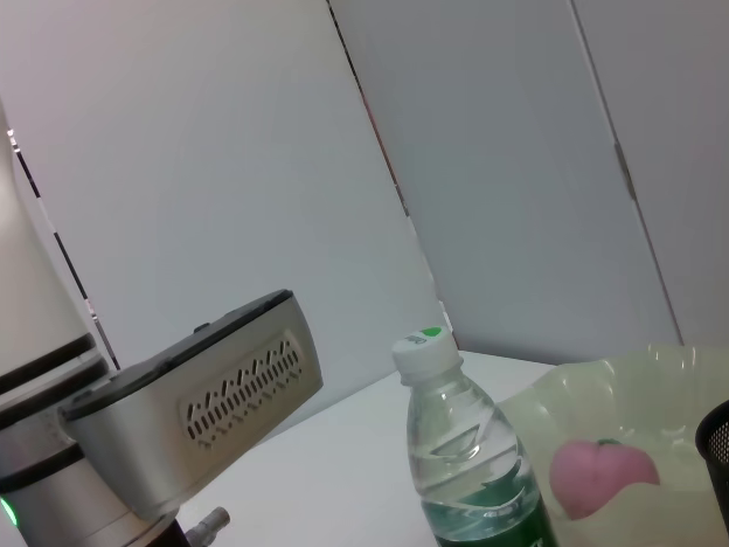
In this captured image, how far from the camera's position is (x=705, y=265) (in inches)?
21.12

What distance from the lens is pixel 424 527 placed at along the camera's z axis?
0.54 metres

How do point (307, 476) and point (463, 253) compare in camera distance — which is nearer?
point (307, 476)

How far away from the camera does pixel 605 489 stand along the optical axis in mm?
428

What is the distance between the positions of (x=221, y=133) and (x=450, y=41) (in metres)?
0.30

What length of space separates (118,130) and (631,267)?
564mm

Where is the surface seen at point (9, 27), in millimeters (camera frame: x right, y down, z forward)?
(-375, -260, 761)

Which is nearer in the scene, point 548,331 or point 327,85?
point 548,331

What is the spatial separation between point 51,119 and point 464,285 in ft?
1.66

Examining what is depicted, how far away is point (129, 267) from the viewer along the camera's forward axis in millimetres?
814

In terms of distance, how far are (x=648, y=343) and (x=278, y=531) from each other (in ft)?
1.20

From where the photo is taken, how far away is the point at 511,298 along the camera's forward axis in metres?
0.79

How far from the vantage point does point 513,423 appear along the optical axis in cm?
53.8

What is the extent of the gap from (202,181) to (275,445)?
0.32 metres

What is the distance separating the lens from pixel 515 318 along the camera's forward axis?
0.80 metres

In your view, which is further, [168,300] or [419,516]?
[168,300]

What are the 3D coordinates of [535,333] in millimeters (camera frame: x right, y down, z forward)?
(189, 66, 778)

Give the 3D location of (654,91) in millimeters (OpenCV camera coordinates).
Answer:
(209, -131, 513)

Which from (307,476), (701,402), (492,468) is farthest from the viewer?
(307,476)

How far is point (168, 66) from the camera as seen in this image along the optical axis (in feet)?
2.70

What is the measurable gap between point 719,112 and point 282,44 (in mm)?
547

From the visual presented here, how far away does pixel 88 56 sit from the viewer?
79.0cm

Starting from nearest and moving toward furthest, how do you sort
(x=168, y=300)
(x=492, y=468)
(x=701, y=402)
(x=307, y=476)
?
1. (x=492, y=468)
2. (x=701, y=402)
3. (x=307, y=476)
4. (x=168, y=300)
